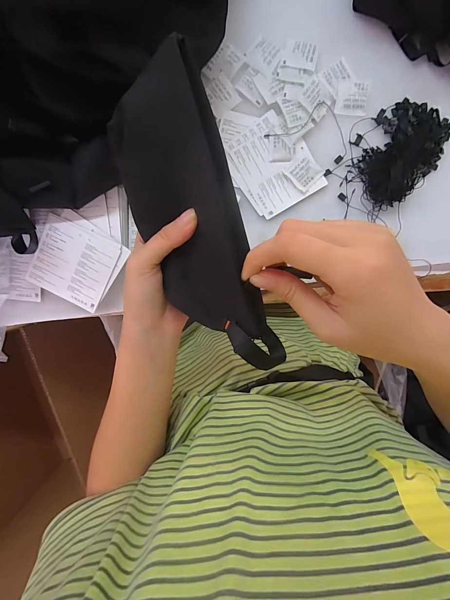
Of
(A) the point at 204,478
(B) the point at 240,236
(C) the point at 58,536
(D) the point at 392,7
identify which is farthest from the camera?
(D) the point at 392,7

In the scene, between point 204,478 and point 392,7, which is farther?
point 392,7

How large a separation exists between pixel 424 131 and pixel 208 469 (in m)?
0.444

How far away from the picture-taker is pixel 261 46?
0.349 metres

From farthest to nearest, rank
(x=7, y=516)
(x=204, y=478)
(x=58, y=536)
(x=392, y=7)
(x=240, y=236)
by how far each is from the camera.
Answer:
(x=7, y=516) → (x=392, y=7) → (x=58, y=536) → (x=204, y=478) → (x=240, y=236)

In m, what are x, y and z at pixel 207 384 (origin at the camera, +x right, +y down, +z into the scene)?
(-0.020, 0.098, 0.330)

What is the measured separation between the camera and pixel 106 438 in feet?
0.955

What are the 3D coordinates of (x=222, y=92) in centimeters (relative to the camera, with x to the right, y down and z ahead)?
(-0.3, -26.0, 35.8)

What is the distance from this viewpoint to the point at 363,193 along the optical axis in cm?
36.6

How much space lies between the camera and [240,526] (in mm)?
179

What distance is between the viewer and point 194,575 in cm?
16.4

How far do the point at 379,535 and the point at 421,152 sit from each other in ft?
1.306

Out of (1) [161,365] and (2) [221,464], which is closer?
(2) [221,464]

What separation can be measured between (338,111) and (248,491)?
422mm

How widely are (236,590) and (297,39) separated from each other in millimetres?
521

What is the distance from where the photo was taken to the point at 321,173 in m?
0.363

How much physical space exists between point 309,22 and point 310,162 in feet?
0.546

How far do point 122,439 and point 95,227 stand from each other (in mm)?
250

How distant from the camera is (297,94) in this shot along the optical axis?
34.6 cm

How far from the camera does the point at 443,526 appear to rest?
16.7 centimetres

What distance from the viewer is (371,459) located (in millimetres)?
213

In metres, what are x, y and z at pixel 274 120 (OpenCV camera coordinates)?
(0.063, -0.226, 0.359)

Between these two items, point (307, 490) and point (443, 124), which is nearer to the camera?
point (307, 490)
